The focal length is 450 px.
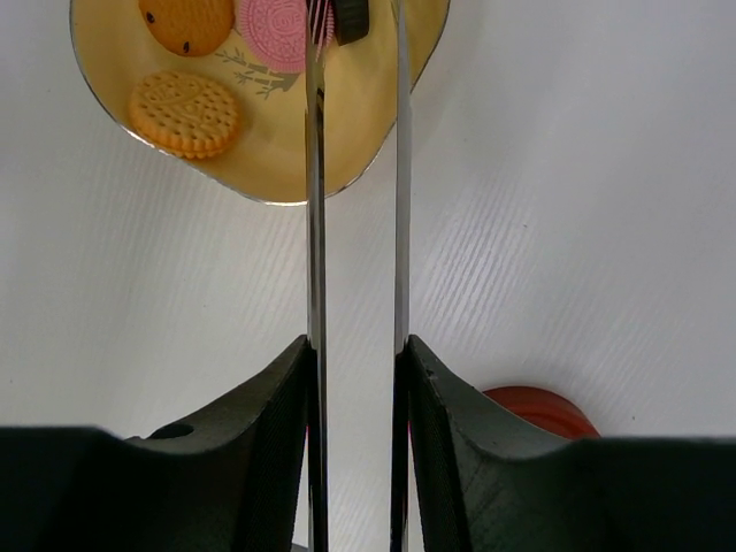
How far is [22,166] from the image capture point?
23.4 centimetres

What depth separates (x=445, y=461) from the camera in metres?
0.071

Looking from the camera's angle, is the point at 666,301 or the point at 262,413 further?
the point at 666,301

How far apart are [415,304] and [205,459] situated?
0.700ft

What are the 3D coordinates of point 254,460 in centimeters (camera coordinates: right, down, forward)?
(-1.6, 2.6, 6.5)

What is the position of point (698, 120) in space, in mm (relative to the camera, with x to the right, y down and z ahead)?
(170, -82, 228)

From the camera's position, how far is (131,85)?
204mm

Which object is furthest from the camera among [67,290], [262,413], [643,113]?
[67,290]

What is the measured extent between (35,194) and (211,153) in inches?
4.48

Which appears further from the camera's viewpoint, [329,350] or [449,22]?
[329,350]

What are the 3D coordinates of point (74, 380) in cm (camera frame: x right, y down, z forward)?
(-17.7, 6.0, 26.8)

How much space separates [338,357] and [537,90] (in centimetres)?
17.8

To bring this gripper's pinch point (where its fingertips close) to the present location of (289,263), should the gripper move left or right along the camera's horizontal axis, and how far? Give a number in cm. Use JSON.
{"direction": "left", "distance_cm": 4.0}

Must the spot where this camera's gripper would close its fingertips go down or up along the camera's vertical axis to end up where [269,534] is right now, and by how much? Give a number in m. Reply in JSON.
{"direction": "down", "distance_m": 0.023}

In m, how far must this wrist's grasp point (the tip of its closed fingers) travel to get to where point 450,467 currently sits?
0.084

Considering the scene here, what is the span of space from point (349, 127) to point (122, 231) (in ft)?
0.445

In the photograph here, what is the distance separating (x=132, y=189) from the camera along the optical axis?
0.237 meters

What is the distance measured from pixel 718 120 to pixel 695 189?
0.115ft

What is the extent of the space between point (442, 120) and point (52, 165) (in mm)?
204

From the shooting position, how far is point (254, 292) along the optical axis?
25.3 centimetres

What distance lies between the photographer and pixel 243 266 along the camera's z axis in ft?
0.816

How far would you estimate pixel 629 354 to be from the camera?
10.40 inches

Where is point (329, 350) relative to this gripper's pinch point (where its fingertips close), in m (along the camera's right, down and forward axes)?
(-0.019, 0.021, 0.113)

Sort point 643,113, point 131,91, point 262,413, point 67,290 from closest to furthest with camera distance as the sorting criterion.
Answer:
point 262,413 → point 131,91 → point 643,113 → point 67,290

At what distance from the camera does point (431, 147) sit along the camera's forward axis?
232mm

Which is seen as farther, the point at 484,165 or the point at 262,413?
the point at 484,165

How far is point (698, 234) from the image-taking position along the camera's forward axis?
0.245m
